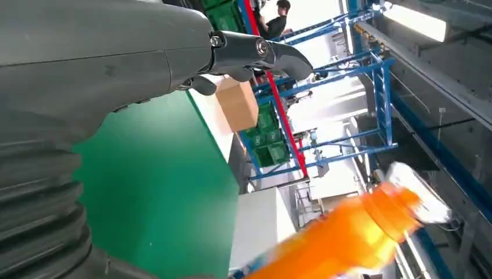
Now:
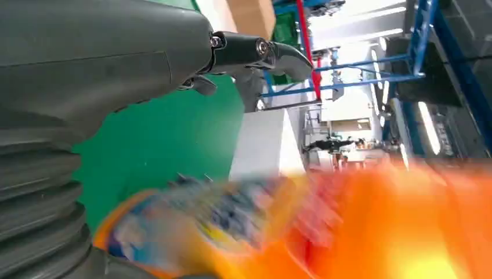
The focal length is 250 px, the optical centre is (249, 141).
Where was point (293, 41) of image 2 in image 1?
[275, 126]
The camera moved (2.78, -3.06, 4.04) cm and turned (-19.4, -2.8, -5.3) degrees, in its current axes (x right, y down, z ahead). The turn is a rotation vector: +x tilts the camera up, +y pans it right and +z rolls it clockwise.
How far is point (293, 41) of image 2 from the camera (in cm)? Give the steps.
In image 1: (275, 126)
Lens distortion: small
Without the rotation = (275, 126) rotated by (19.4, 2.8, 5.3) degrees = (296, 39)
Parallax in x = 296 - 293 = 3 px, too small to triangulate
Depth by eye ≈ 294.1 cm
